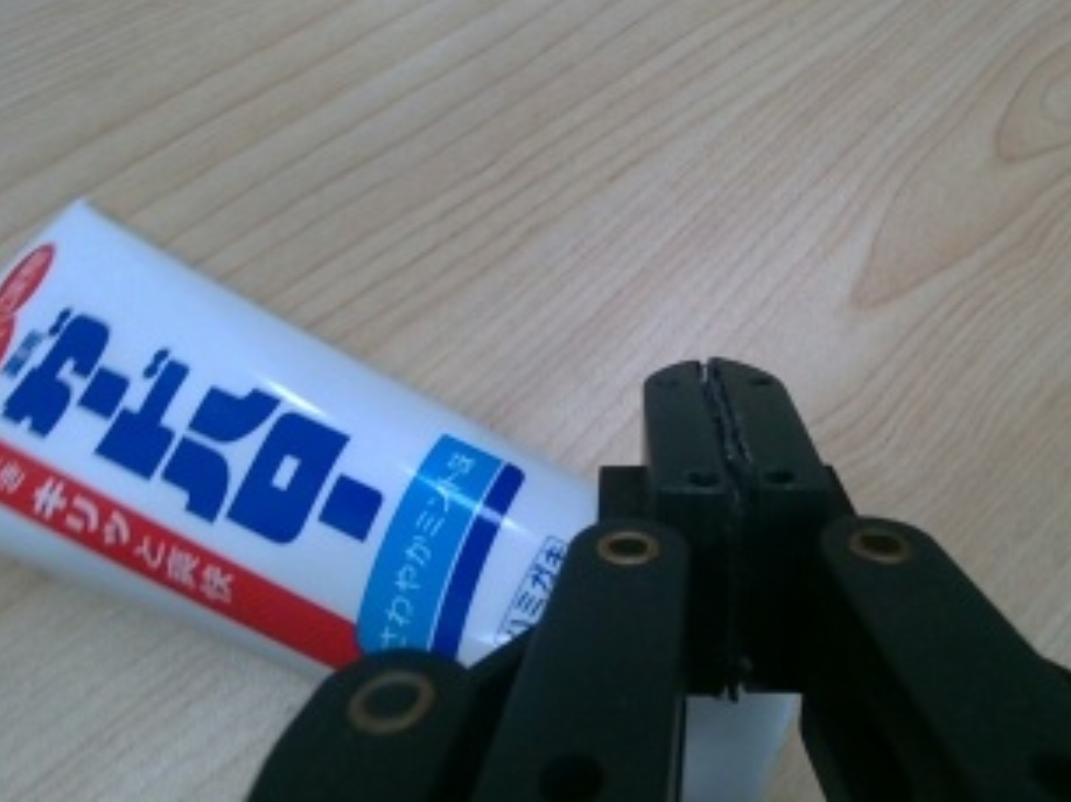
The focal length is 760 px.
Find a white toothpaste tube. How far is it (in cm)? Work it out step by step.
Location: (138, 439)
Edges: (156, 605), (305, 336)
Size in pixels = √((305 - 156)² + (605 - 336)²) = 308 px
True size ≈ 4.6 cm
Distance from the camera = focal length × true size / size in pixels = 760 × 4.6 / 308 = 11.4 cm
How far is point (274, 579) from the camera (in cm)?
11.0
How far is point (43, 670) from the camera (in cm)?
12.0
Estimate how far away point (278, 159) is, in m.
0.159
